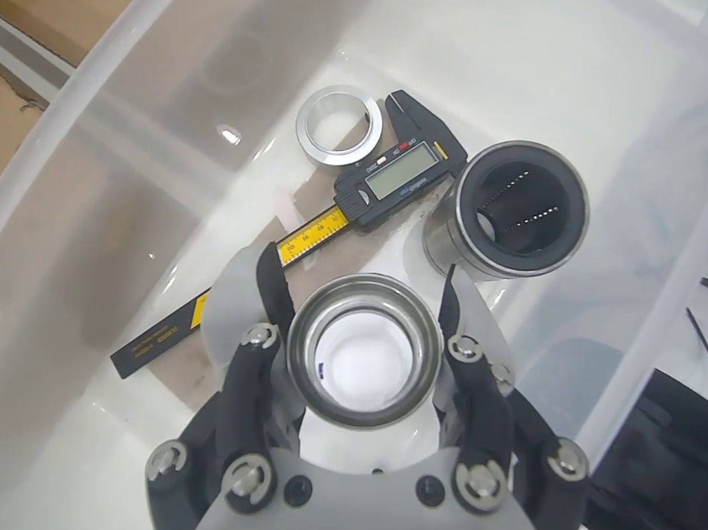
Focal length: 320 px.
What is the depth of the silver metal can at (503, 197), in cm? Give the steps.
Actual span ~ 5.0 cm
Endpoints: (499, 144), (510, 277)
Apparent span = sqrt((510 - 499)**2 + (277 - 144)**2) = 133 px
Depth = focal length * actual span / apparent span = 320 * 5.0 / 133 = 12.0 cm
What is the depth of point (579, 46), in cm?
19.4
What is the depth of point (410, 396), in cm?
9.2
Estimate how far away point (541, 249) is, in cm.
11.6
